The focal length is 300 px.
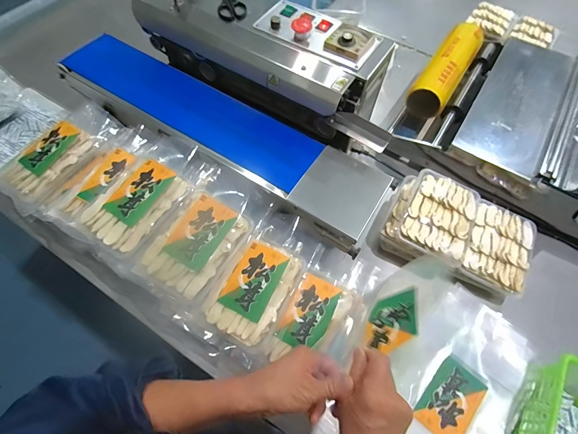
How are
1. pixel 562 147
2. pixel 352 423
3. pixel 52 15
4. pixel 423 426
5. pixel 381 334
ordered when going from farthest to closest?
pixel 52 15 → pixel 562 147 → pixel 423 426 → pixel 381 334 → pixel 352 423

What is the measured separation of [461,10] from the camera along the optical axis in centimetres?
114.8

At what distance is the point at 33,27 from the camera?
3.333ft

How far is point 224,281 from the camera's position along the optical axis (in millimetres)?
516

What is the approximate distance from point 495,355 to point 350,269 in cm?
29.3

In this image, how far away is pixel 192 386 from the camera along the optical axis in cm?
34.0

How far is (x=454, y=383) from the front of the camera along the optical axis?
525mm

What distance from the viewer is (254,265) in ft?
1.692

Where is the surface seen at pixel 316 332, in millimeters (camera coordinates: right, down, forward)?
(46, 191, 499)

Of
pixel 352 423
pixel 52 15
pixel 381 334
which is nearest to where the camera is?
pixel 352 423

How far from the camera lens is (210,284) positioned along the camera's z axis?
19.96 inches

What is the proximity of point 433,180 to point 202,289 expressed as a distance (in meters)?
0.504

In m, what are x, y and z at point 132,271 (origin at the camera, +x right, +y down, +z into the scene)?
(-0.263, 0.092, 0.507)

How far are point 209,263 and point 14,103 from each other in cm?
72.6

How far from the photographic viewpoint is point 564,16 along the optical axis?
112.1 centimetres

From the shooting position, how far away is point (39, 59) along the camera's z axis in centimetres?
110.1

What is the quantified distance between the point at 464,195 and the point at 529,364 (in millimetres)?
321

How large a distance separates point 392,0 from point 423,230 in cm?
99.2

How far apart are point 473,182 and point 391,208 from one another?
0.262 meters

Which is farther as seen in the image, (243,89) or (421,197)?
(243,89)

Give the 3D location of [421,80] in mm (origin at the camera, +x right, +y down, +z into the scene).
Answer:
(325, -335, 738)

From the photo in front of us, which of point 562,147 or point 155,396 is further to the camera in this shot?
point 562,147

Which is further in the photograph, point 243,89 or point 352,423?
point 243,89
